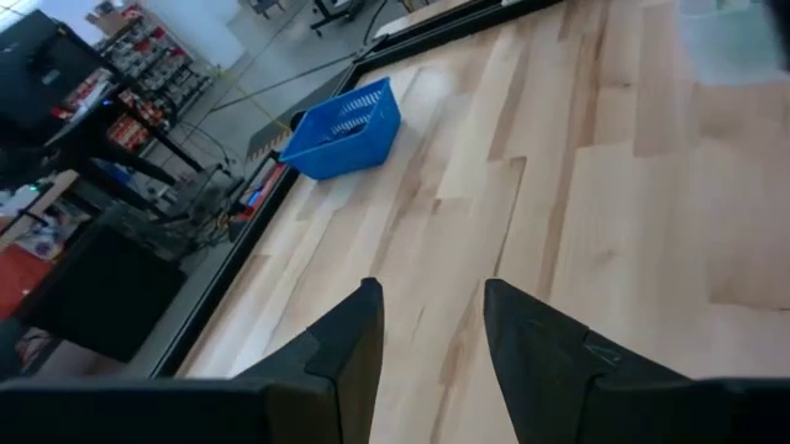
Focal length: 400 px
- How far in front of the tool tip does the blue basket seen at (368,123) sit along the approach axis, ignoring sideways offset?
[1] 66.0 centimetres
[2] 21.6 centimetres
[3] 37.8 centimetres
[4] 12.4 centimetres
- 3
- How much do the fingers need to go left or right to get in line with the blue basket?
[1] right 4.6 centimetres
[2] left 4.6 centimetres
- 2
